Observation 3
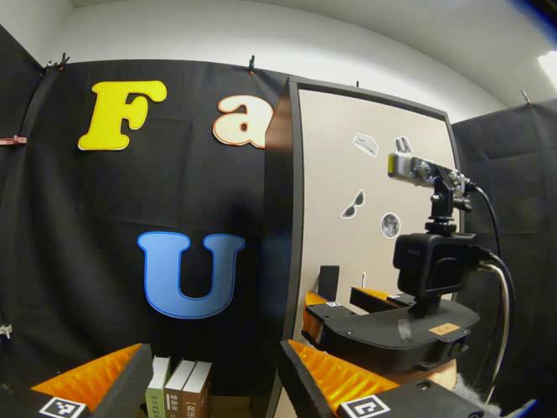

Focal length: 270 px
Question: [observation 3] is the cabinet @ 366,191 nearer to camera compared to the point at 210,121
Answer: yep

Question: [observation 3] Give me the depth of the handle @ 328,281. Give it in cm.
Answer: 42.6 cm

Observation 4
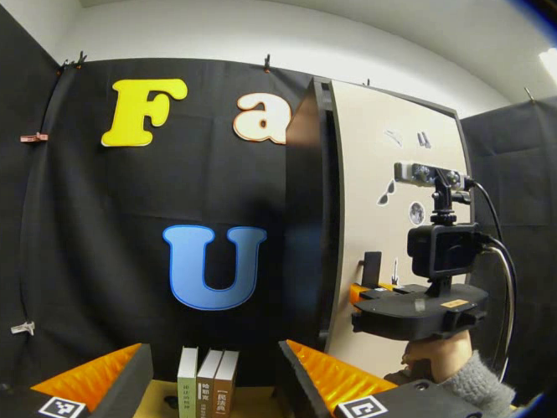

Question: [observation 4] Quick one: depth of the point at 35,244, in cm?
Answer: 57.9 cm

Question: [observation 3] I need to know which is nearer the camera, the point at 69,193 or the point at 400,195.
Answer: the point at 400,195

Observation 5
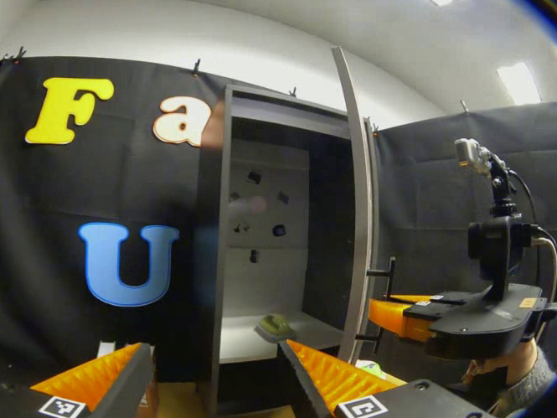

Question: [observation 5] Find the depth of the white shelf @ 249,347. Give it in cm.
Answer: 54.6 cm

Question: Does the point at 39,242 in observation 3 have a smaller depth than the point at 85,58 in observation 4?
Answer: yep

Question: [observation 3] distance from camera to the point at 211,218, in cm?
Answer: 82.2 cm

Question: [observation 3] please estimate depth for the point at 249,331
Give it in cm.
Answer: 81.8 cm

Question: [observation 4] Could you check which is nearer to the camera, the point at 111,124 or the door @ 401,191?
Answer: the door @ 401,191

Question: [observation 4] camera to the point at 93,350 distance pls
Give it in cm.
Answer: 63.6 cm

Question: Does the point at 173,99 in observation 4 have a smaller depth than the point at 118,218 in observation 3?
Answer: nope

